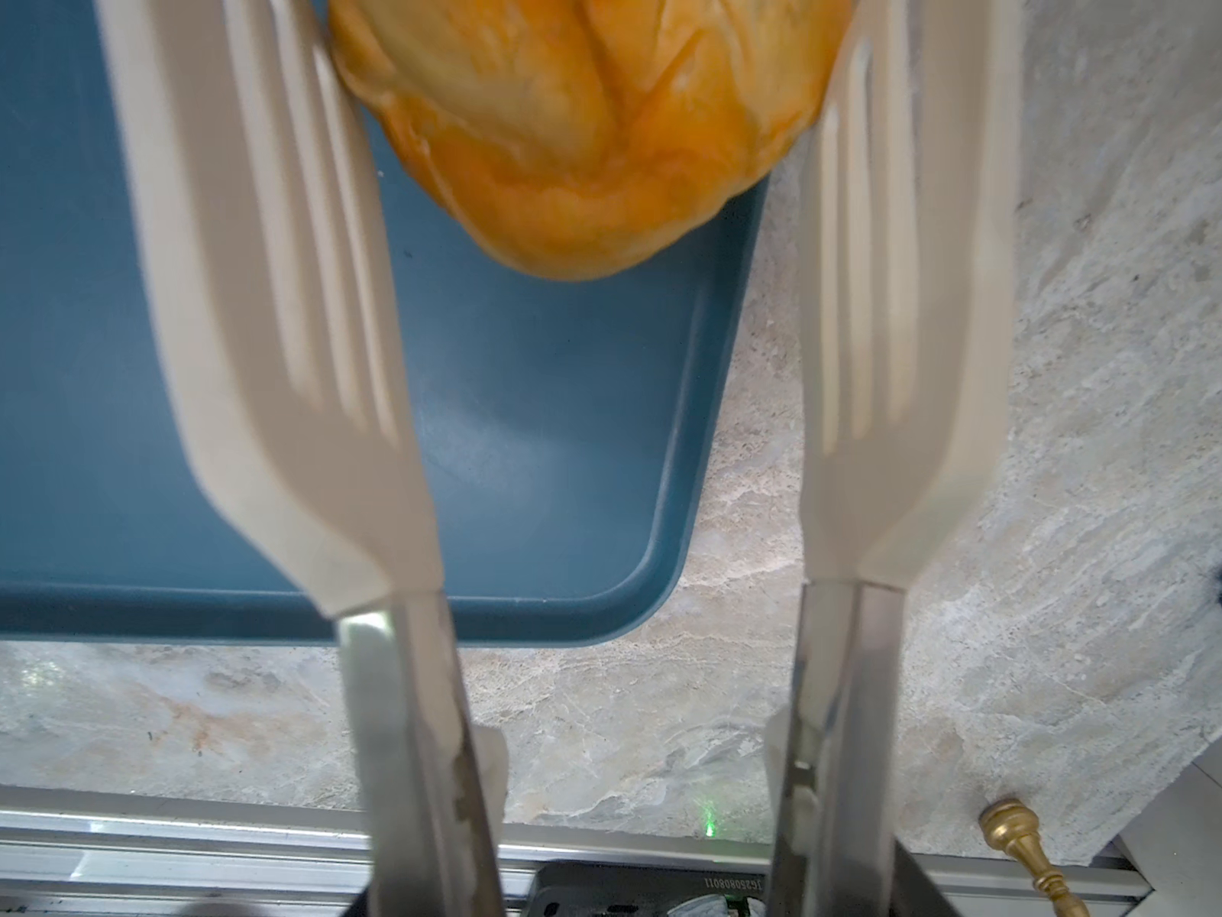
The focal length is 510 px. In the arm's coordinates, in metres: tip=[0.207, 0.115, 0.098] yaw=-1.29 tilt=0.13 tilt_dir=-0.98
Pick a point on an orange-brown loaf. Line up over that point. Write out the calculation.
Orange-brown loaf: pixel (582, 122)
Spot straight below the gripper: (601, 543)
Offset right in the image ≈ -0.005 m
Offset up in the image ≈ 0.099 m
Image right, in the arm's axes = (cos(yaw), sin(yaw)) = (cos(-1.29), sin(-1.29)) = (0.277, -0.961)
Image up, in the arm's axes = (-sin(yaw), cos(yaw)) = (0.961, 0.277)
Move = offset right * image right + offset up * image up = -0.005 * (0.277, -0.961) + 0.099 * (0.961, 0.277) = (0.094, 0.032) m
Target = tip + move = (0.207, 0.115) + (0.094, 0.032) = (0.301, 0.147) m
Length of the move = sqrt(0.094^2 + 0.032^2) = 0.099 m
Lined up before moving (within 0.02 m)? 0.099 >= 0.02, so no
